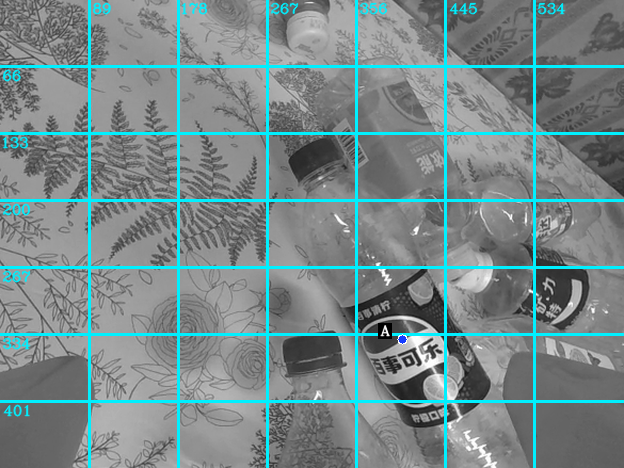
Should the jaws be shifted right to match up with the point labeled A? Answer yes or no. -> Yes.
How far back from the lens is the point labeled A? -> 0.223 m.
